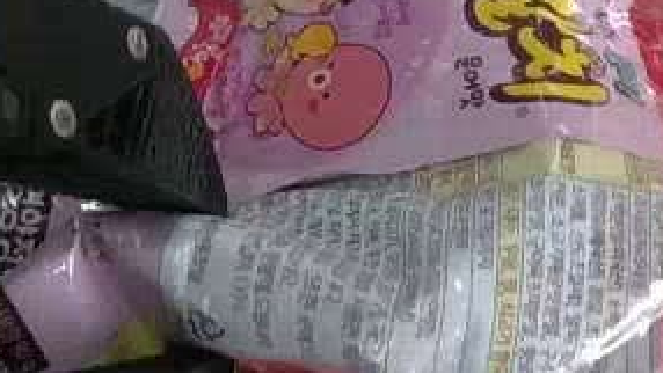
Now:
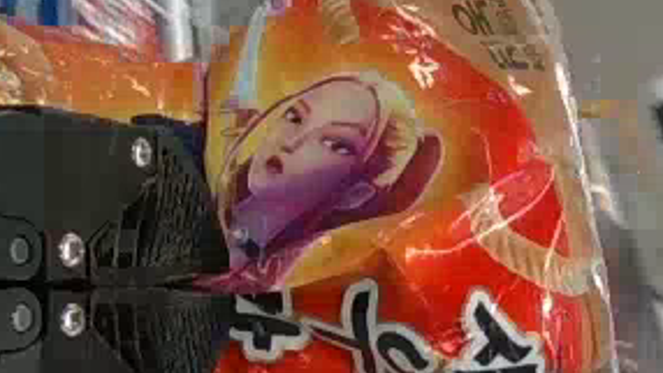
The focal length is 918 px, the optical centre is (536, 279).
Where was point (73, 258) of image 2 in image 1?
moved
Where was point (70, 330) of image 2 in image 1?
moved
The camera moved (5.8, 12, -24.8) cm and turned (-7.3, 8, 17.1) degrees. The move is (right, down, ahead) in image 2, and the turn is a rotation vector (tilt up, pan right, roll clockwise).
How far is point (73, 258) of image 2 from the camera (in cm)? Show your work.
Same point in image 1: it moved, so can't triangulate
Depth ≈ 13.0 cm
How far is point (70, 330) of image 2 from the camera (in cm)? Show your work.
Same point in image 1: it moved, so can't triangulate
Depth ≈ 12.9 cm
